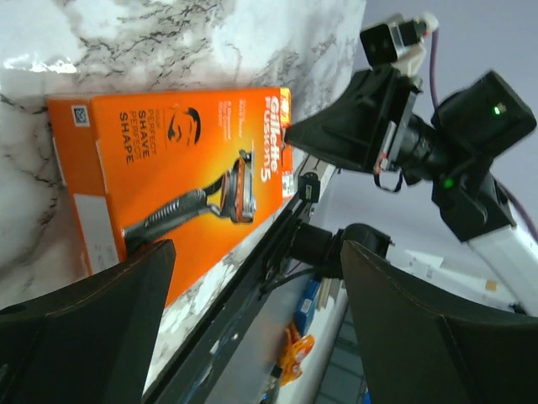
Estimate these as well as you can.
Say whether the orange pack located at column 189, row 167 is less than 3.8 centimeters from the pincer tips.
No

